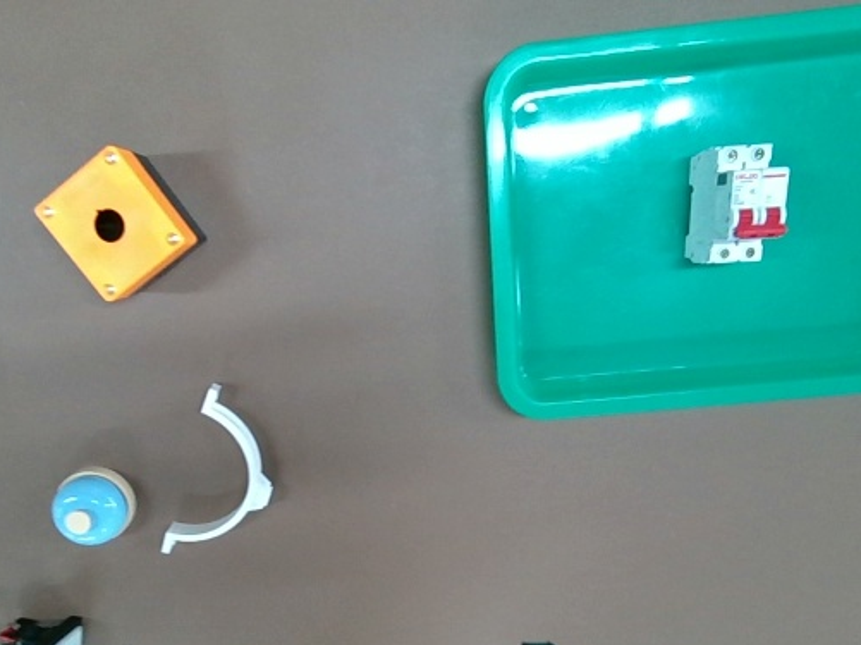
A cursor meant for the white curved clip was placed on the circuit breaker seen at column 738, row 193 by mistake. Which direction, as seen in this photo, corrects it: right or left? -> left
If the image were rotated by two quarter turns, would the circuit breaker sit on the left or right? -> left
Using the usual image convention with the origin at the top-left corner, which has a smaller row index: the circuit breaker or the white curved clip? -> the circuit breaker
